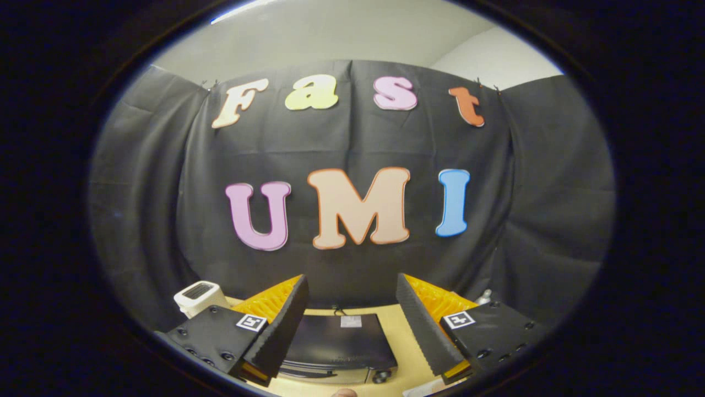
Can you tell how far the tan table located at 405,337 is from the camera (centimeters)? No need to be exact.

About 44 centimeters from the camera.

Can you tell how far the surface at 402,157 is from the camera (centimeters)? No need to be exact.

About 63 centimeters from the camera.

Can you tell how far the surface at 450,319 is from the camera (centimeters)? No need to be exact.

About 6 centimeters from the camera.

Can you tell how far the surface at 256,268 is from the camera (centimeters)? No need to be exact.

About 63 centimeters from the camera.

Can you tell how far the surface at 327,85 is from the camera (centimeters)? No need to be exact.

About 62 centimeters from the camera.

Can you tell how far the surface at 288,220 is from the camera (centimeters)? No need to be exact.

About 62 centimeters from the camera.

